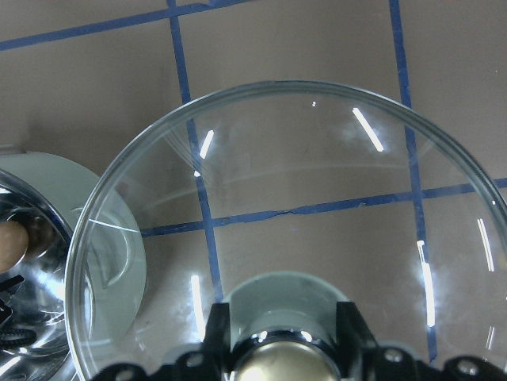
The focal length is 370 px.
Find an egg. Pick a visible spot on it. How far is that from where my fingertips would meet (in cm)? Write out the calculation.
Where the fingertips would meet: pixel (283, 325), depth ~ 16.0 cm
Egg: pixel (13, 233), depth ~ 37.1 cm
Forward = object depth - fingertip depth = 37.1 - 16.0 = 21.1 cm
Right of the fingertips ~ -26.0 cm
Down from the fingertips ~ -1.4 cm
Straight-line distance = sqrt(forward**2 + right**2 + down**2) = sqrt(21.1**2 + (-26.0)**2 + (-1.4)**2) = 33.5 cm
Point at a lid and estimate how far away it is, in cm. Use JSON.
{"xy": [322, 180], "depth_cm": 40.7}
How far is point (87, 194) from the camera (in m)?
0.348
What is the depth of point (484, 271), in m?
0.404
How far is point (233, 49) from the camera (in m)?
0.401
